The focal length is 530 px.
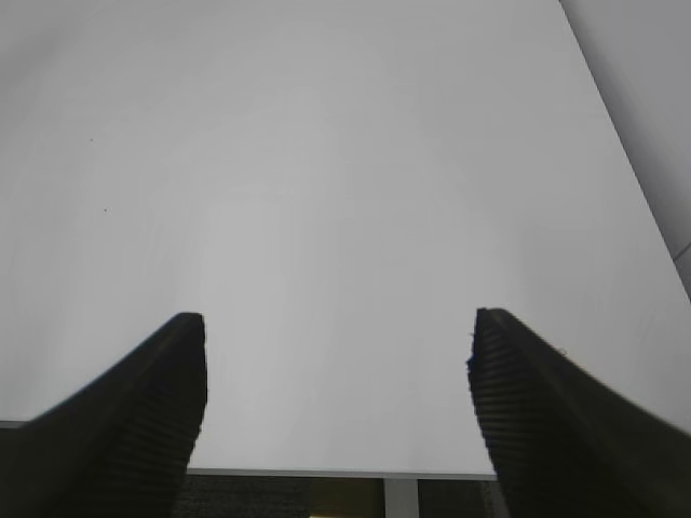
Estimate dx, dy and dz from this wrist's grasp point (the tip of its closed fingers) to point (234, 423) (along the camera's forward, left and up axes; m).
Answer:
(0.216, 0.071, -0.091)

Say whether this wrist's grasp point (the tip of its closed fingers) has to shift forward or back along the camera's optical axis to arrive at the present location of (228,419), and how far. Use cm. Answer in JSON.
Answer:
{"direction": "forward", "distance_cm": 21.7}

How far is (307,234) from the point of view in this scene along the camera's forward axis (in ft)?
1.40

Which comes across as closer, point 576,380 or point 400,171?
point 576,380

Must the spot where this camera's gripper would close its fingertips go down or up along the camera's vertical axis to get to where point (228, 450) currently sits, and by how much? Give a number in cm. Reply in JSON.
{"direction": "down", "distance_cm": 10.5}

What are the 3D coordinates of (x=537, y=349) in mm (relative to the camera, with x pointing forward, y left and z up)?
(98, -35, -20)

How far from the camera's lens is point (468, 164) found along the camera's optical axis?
491 mm

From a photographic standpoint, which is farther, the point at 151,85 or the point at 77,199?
the point at 151,85

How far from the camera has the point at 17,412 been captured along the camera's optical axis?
1.074 feet

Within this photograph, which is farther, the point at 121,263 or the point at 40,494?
the point at 121,263

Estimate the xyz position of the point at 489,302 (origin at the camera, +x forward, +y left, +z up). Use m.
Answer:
(0.407, -0.108, -0.049)

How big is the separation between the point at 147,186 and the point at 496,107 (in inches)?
13.57

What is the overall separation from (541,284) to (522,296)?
2.2cm

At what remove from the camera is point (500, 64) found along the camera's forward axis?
58.6 cm

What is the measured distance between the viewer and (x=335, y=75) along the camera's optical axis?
0.55 metres

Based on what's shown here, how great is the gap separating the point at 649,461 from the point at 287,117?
1.543 ft

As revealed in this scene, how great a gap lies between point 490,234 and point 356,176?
12.6cm

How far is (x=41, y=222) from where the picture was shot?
0.41 meters

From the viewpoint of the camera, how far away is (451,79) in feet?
1.84

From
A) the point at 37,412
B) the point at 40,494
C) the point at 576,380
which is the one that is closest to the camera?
the point at 40,494

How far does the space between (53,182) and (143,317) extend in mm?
150

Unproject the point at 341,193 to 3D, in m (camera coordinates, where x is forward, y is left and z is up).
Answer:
(0.456, 0.006, 0.039)

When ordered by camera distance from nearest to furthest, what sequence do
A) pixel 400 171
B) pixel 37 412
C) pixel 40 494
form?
pixel 40 494 < pixel 37 412 < pixel 400 171

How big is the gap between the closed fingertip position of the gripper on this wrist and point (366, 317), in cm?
27.0

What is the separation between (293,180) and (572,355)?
0.26 m

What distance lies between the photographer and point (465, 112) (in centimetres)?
53.3

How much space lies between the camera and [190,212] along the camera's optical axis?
1.405 feet
